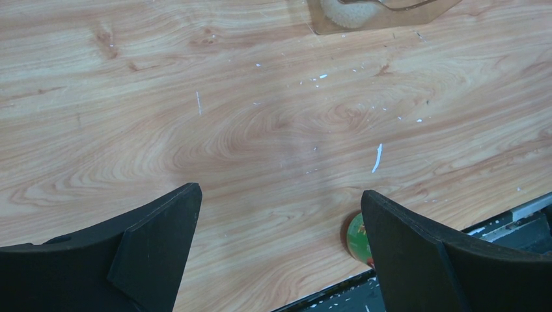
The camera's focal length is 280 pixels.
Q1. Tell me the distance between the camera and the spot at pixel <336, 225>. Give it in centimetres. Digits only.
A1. 29.1

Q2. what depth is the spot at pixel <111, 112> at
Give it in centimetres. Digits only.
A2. 24.9

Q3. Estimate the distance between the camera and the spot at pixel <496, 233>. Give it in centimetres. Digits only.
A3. 33.9

